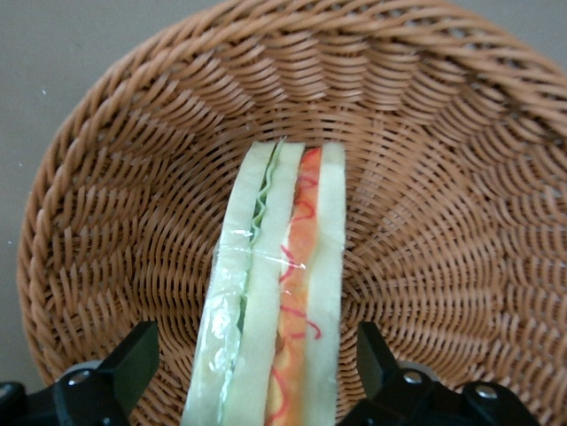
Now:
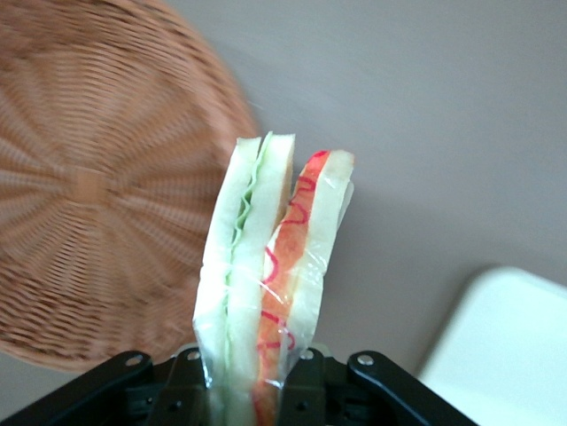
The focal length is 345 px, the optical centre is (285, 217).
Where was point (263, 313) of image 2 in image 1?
moved
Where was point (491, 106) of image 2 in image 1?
out of view
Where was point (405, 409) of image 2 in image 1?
on the gripper
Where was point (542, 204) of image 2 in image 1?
out of view
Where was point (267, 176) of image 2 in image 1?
moved
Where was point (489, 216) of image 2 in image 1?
out of view
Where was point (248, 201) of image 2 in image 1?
moved
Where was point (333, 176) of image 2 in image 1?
moved
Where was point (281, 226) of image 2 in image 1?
moved
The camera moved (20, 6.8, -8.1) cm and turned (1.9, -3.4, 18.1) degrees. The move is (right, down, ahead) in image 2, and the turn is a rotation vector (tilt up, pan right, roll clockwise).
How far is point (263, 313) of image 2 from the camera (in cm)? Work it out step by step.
Same point in image 1: it moved, so can't triangulate
Depth ≈ 10.4 cm
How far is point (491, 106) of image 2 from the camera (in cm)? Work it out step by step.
Same point in image 1: out of view, so can't triangulate
Depth ≈ 26.7 cm
